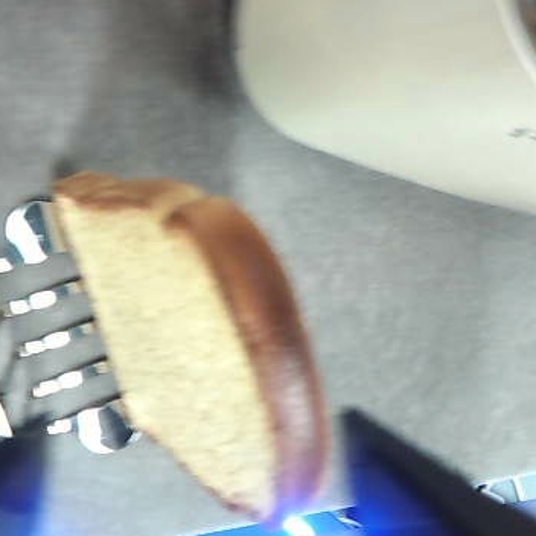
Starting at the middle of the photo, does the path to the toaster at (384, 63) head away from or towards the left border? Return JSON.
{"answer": "away from"}
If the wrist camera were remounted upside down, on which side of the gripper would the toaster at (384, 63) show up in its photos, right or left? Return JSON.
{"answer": "left"}
